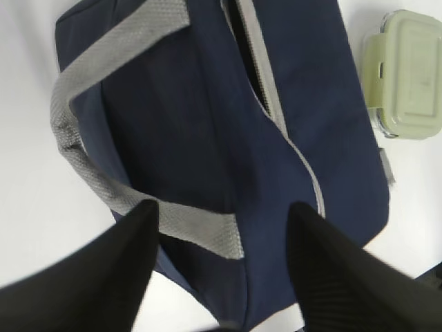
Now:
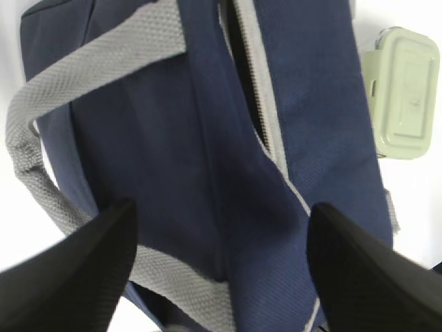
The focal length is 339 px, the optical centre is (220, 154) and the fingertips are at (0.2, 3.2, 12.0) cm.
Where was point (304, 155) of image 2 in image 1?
[300, 113]
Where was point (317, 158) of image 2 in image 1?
[312, 116]
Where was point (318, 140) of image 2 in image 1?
[312, 100]
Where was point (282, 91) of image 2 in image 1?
[278, 60]
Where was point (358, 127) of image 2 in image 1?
[349, 90]
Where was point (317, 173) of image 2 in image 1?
[313, 129]
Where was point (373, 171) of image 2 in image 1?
[364, 127]
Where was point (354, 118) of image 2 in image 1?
[345, 83]
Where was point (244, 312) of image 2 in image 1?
[248, 234]
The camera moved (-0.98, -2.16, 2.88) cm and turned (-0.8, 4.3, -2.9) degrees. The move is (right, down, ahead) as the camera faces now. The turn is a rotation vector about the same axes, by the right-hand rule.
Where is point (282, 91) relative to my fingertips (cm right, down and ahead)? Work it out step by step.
Match in image 1: (278, 60)
Lens distortion: small
With the camera's turn undone = (278, 60) rotated by (0.8, -4.3, 2.9) degrees = (257, 58)
Parallax in y = 58 - 91 = -33 px
Pixels from centre = 58 - 154 = -96 px
Depth = (focal length * move down - pixels from centre * move ahead) / parallax = (339 * (-2.16) - (-96) * 2.88) / (-33) = (-732.24 - (-276.48)) / (-33) = -455.76 / (-33) = 13.8 cm
Right of the camera = (x - centre x) * depth / focal length = (282 - 220) * 13.8 / 339 = 2.5 cm
Down from the camera = (y - centre y) * depth / focal length = (91 - 154) * 13.8 / 339 = -2.6 cm
From the fingertips = (right, down, depth) - fingertips = (2.5, -2.6, 13.8) - (0.2, 3.2, 12.0) = (2.3, -5.8, 1.8) cm
Between the fingers? no
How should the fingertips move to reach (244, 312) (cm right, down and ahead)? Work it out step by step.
Match in image 1: (248, 234)
Lens distortion: small
With the camera's turn undone = (248, 234) rotated by (0.8, -4.3, 2.9) degrees = (219, 229)
Parallax in y = 229 - 312 = -83 px
Pixels from centre = 229 - 154 = 75 px
Depth = (focal length * move down - pixels from centre * move ahead) / parallax = (339 * (-2.16) - 75 * 2.88) / (-83) = (-732.24 - 216) / (-83) = -948.24 / (-83) = 11.4 cm
Right of the camera = (x - centre x) * depth / focal length = (244 - 220) * 11.4 / 339 = 0.8 cm
Down from the camera = (y - centre y) * depth / focal length = (312 - 154) * 11.4 / 339 = 5.3 cm
From the fingertips = (right, down, depth) - fingertips = (0.8, 5.3, 11.4) - (0.2, 3.2, 12.0) = (0.6, 2.1, -0.6) cm
Between the fingers? maybe
